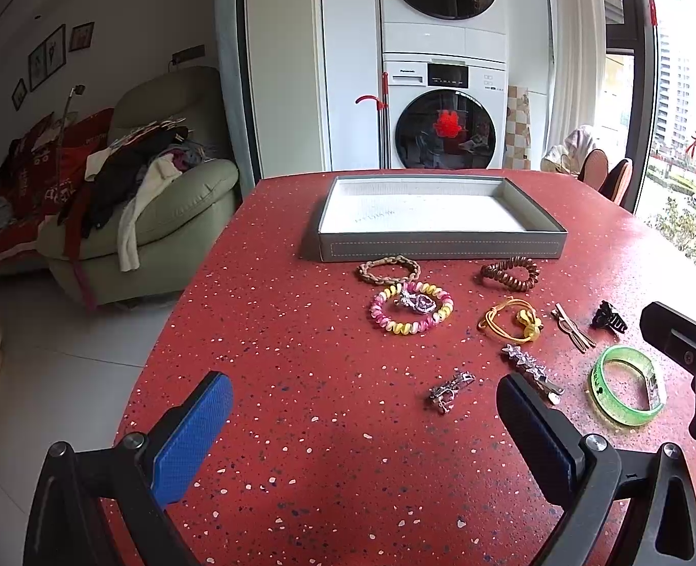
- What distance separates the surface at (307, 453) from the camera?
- 17.1 centimeters.
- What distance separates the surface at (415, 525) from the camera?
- 12.8 centimeters.
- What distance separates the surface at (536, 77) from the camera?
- 120.8 centimeters.
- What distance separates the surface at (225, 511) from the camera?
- 13.9 centimeters.
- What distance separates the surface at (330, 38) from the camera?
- 110.5 centimeters.
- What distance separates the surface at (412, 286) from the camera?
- 28.9 centimeters.
